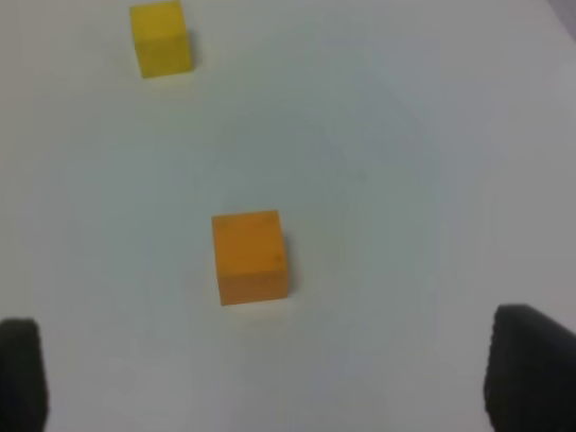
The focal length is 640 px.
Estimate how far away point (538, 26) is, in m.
0.53
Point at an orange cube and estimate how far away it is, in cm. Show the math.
Location: (250, 256)
Edge pixels: (245, 213), (255, 302)
Apparent size = sqrt((255 - 245)**2 + (302 - 213)**2) = 90 px
Actual size ~ 5.2 cm
Distance = focal length * actual size / apparent size = 640 * 5.2 / 90 = 37.0 cm
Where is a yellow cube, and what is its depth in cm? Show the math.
Location: (160, 37)
Edge pixels: (155, 3), (167, 74)
Apparent size = sqrt((167 - 155)**2 + (74 - 3)**2) = 72 px
Actual size ~ 5.3 cm
Distance = focal length * actual size / apparent size = 640 * 5.3 / 72 = 47.1 cm
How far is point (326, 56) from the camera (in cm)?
51.2
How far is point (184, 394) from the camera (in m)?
0.35
